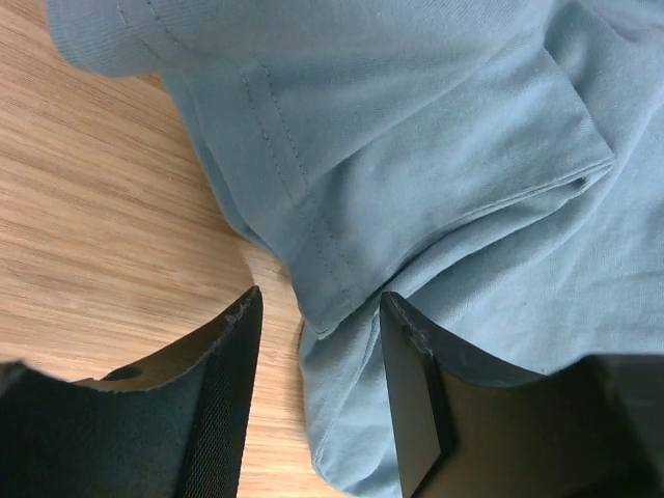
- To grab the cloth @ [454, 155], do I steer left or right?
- Right
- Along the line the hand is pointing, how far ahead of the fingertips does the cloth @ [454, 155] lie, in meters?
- 0.027 meters
